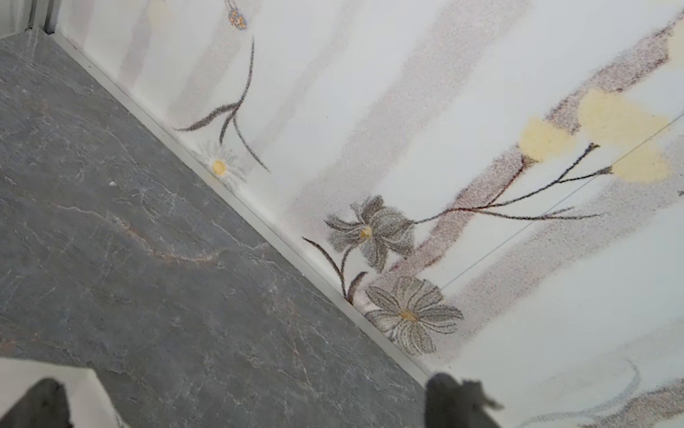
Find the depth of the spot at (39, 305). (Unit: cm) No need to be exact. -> 36cm
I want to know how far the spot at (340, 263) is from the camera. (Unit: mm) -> 594mm
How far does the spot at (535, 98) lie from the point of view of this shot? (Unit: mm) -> 438mm
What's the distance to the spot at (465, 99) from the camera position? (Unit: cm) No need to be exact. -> 46cm
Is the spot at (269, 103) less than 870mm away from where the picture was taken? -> yes
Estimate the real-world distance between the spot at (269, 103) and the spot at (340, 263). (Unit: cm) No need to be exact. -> 21cm
